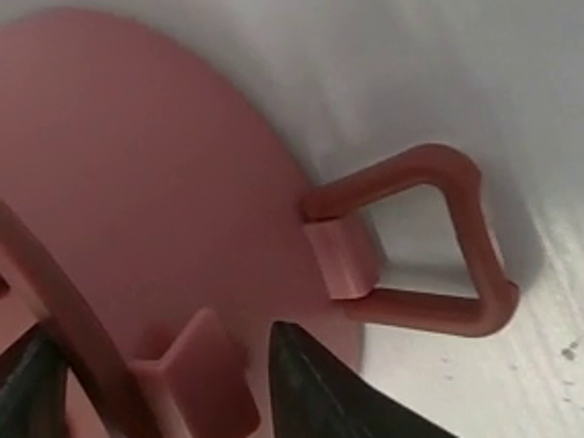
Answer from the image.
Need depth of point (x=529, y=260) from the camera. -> approx. 15.7 centimetres
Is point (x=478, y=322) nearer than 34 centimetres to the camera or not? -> yes
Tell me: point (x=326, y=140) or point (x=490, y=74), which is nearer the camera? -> point (x=490, y=74)
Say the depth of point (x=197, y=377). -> approx. 13.3 centimetres
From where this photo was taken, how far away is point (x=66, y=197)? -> approx. 13.7 centimetres
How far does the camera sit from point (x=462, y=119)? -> approx. 15.1 centimetres
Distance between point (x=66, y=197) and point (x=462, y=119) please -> approx. 7.2 centimetres
